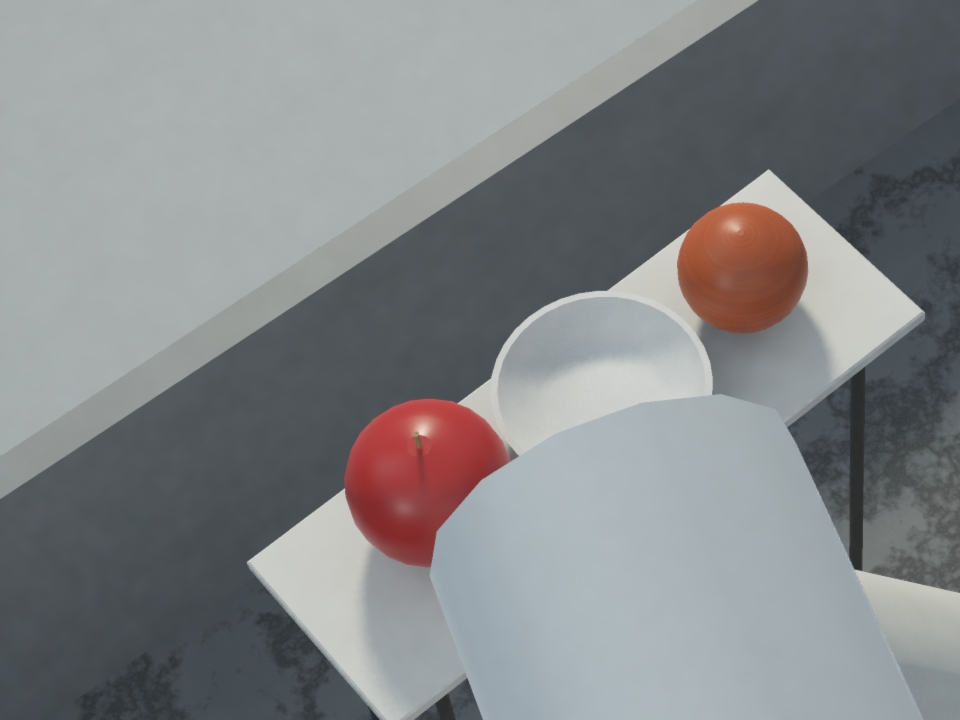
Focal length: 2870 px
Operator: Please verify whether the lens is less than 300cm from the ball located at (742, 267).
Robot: yes
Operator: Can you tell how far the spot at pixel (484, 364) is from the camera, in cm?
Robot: approx. 155cm
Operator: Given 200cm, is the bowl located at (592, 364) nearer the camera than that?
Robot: yes
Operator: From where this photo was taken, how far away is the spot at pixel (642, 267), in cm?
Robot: approx. 128cm
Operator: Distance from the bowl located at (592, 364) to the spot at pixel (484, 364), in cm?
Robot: approx. 30cm
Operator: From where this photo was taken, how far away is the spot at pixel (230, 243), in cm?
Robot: approx. 262cm
